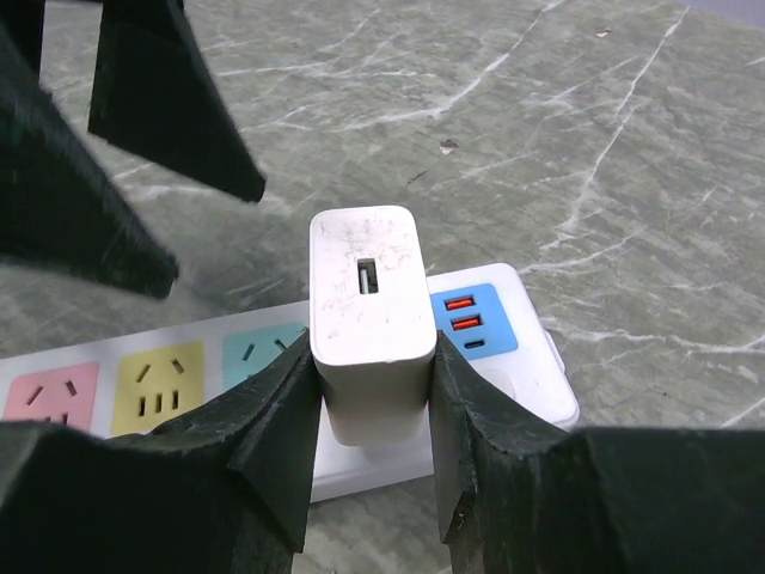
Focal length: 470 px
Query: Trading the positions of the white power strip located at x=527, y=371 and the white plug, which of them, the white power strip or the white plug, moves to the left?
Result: The white power strip
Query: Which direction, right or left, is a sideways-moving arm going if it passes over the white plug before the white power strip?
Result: Right
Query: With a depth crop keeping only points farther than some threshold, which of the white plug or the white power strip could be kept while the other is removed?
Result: The white power strip
